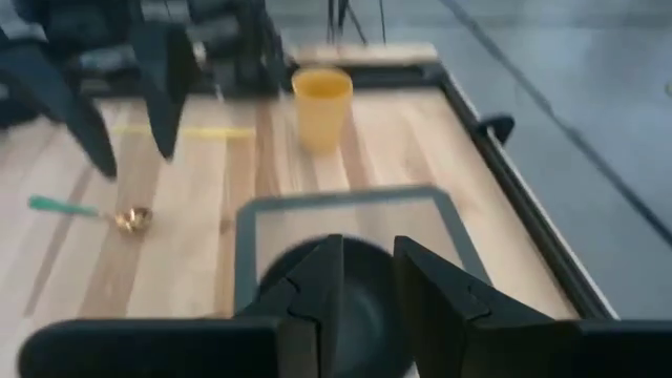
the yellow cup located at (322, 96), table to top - 0.104m
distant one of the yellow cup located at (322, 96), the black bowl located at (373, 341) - the yellow cup
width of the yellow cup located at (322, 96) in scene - 0.069m
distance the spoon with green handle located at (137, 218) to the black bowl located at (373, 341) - 0.316m
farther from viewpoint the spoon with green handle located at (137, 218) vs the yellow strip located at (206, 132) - the yellow strip
